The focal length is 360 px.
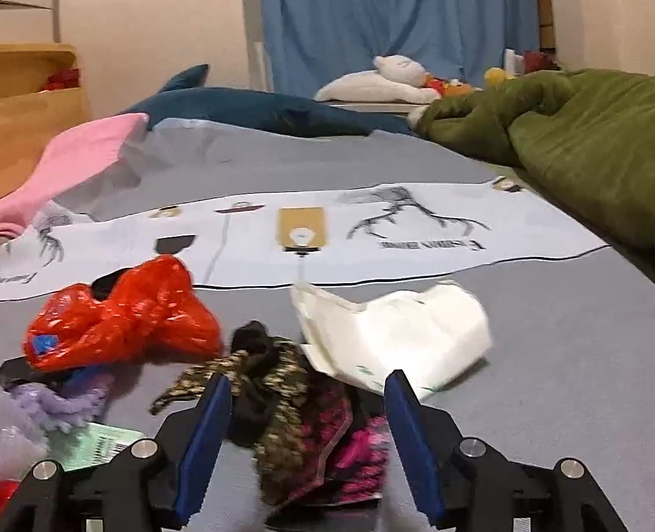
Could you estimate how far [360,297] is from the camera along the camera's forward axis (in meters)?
0.309

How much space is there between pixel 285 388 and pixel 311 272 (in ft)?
0.626

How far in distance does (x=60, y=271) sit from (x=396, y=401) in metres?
0.473

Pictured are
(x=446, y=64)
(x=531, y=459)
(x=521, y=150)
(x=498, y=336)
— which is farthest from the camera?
(x=446, y=64)

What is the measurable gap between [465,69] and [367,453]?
194.6 cm

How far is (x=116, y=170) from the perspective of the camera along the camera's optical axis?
0.751m

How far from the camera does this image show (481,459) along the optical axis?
0.224 ft

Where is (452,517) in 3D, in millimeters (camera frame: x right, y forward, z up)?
(28, 59, -53)

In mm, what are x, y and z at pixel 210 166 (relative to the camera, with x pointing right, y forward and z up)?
(-305, 883, 268)

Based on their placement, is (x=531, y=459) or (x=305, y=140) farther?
(x=305, y=140)

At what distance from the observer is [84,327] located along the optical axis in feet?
0.610

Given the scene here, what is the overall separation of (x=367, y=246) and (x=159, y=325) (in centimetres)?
24.8

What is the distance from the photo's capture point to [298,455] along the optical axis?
0.136 metres

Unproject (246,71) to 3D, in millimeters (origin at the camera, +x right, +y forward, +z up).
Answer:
(-277, 1126, 707)

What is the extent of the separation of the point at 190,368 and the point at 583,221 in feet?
1.790

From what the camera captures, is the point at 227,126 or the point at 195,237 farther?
the point at 227,126

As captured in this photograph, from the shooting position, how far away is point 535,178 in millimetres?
604

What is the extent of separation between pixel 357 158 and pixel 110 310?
27.95 inches

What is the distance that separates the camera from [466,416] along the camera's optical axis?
18.7 cm

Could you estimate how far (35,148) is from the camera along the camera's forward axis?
812 mm

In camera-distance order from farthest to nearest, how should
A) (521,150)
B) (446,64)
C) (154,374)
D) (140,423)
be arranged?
1. (446,64)
2. (521,150)
3. (154,374)
4. (140,423)

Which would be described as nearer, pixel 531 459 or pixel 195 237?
pixel 531 459

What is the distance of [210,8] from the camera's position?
3.261ft
